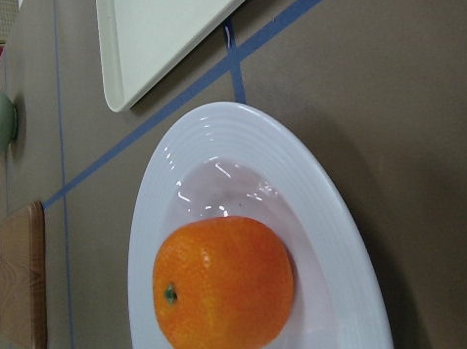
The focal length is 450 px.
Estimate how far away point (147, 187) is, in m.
0.297
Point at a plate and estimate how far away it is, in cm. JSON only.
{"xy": [227, 160], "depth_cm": 23.6}
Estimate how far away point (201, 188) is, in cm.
26.8
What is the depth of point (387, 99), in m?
0.195
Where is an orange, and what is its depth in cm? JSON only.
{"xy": [223, 281], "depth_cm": 19.7}
